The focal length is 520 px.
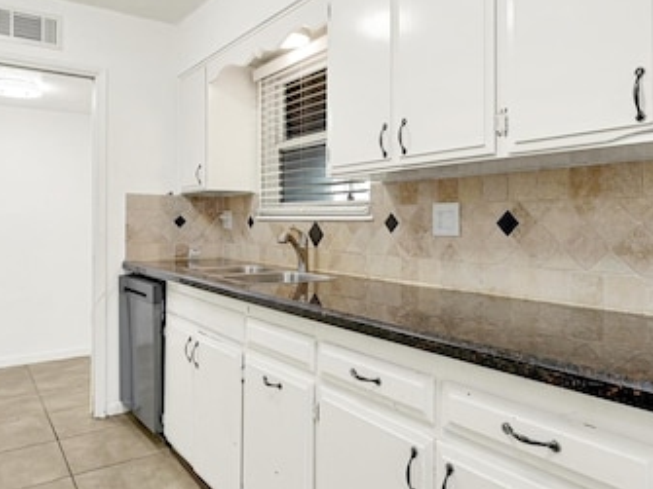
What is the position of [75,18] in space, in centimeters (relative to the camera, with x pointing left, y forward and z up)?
(151, 302, 136)

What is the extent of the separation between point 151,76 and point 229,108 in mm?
679

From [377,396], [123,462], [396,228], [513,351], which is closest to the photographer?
[513,351]

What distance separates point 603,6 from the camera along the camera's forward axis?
1.17m

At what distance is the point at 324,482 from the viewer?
1.55 meters

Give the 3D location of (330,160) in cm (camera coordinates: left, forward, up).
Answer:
(-1, 203, 33)

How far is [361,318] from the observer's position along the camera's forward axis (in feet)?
4.46

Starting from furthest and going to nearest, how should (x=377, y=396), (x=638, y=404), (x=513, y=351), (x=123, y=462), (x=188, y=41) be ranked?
(x=188, y=41)
(x=123, y=462)
(x=377, y=396)
(x=513, y=351)
(x=638, y=404)

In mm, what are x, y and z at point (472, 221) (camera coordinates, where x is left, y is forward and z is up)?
(-514, 1837, 86)

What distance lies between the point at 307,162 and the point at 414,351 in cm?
173

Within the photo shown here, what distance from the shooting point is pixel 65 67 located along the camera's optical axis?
3.01 m

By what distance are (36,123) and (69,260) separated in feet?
3.98

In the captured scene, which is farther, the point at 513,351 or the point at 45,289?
the point at 45,289

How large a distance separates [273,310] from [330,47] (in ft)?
3.44

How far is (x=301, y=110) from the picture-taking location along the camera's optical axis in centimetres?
284

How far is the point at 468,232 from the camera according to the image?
185 centimetres

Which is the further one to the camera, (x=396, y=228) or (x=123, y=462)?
(x=123, y=462)

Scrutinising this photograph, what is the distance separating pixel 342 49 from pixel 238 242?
1.72 m

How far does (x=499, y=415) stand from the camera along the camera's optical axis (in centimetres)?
107

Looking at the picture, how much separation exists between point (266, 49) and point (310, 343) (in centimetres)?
156

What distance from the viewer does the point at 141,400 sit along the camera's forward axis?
2.90 metres

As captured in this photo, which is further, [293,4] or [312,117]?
[312,117]

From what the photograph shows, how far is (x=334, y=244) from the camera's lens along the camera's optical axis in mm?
2506
